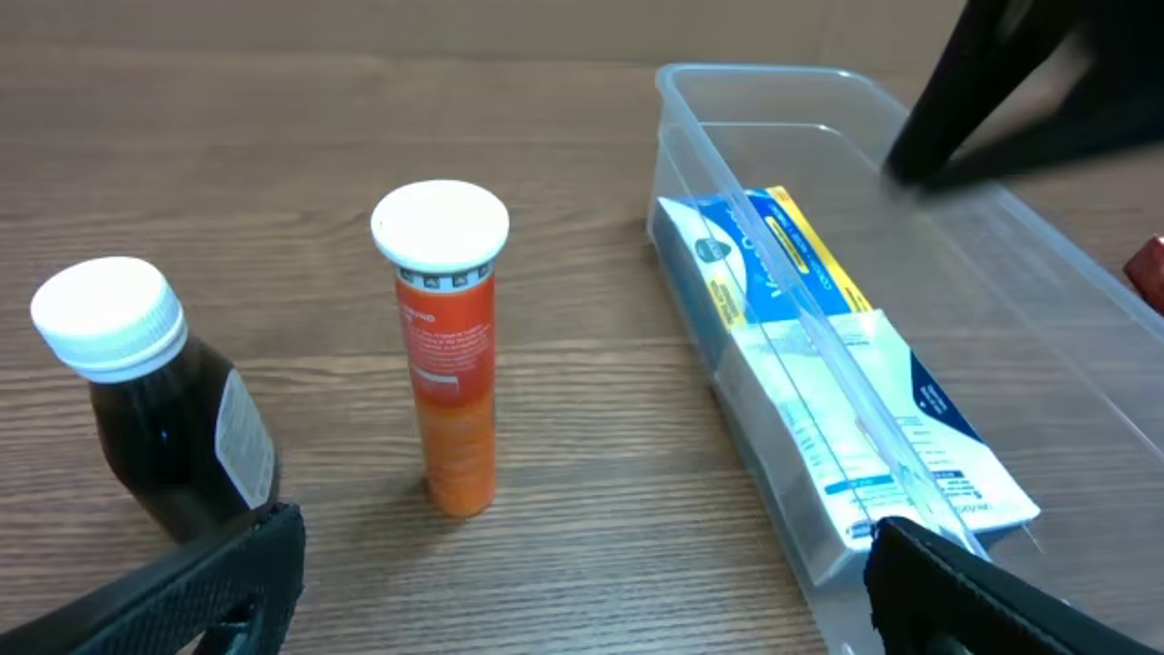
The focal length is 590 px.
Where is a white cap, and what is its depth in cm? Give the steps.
Position in the image: (106, 308)
Edges: (82, 263), (138, 375)
Size in the image = √((138 - 82)² + (375 - 263)²) = 125 px
Physical size ≈ 3.3 cm
Depth = focal length × physical size / size in the image = 590 × 3.3 / 125 = 15.6 cm
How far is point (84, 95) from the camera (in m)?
0.439
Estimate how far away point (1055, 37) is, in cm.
17.3
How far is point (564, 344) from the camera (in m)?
0.309
